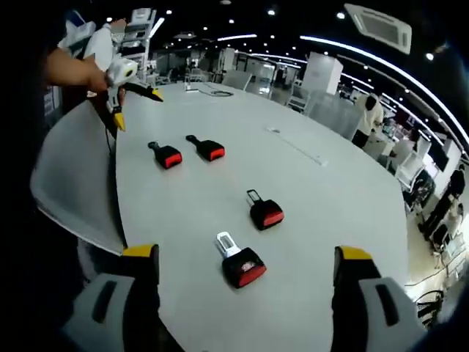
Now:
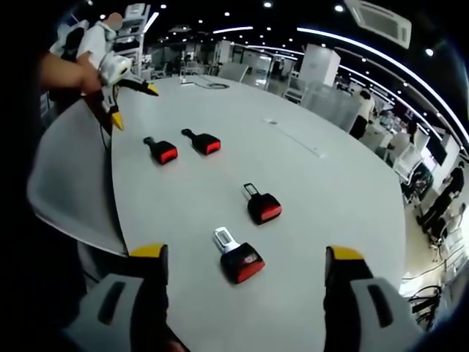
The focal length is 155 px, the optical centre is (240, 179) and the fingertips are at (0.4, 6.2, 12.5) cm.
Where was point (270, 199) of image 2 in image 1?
[273, 205]
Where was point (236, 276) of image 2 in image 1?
[237, 280]
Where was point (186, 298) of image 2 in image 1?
[185, 301]
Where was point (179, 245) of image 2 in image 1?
[179, 248]
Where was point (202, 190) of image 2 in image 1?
[205, 195]
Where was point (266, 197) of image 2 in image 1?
[268, 203]
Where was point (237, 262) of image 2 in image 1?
[238, 266]
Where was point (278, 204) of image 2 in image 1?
[280, 211]
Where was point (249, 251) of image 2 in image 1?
[251, 255]
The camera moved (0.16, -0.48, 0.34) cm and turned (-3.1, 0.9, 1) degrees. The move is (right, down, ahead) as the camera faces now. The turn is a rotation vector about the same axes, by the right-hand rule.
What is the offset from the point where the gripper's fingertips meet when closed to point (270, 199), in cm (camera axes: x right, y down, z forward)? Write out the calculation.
Same point in image 1: (273, 205)
Lens distortion: small
With the camera's turn undone = (273, 205) rotated by (3.1, -0.9, -1) degrees = (271, 196)
Shift in y = 196 - 199 = -3 px, too small to triangulate
Estimated depth ~ 27.1 cm
Right of the camera ~ 5.5 cm
Down from the camera ~ 3.7 cm
From the fingertips = (right, down, depth) - fingertips = (5.5, 3.7, 27.1) - (0.4, 6.2, 12.5) = (5.1, -2.5, 14.6) cm
Would closing now pinch that exact spot? no
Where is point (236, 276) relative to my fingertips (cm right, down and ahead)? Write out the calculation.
Same point in image 1: (237, 280)
Lens distortion: too large to triangulate
Estimated depth ~ 17.5 cm
Right of the camera ~ -0.5 cm
Down from the camera ~ 12.8 cm
From the fingertips = (right, down, depth) - fingertips = (-0.5, 12.8, 17.5) - (0.4, 6.2, 12.5) = (-0.9, 6.6, 5.0) cm
Would closing now pinch that exact spot? no
